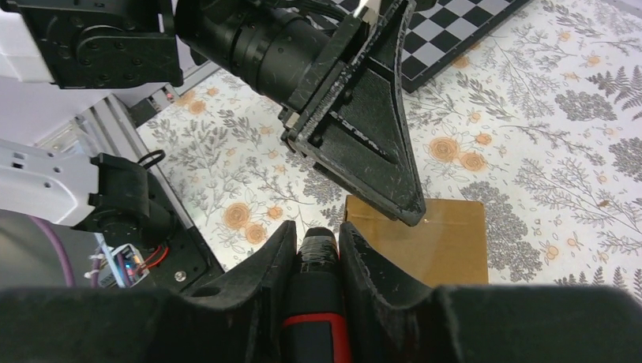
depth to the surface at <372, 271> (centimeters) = 8.9
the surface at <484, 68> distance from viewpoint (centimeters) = 52.0
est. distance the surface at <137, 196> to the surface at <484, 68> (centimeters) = 51.3
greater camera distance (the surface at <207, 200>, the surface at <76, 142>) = surface at <76, 142>
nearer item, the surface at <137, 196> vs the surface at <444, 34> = surface at <137, 196>
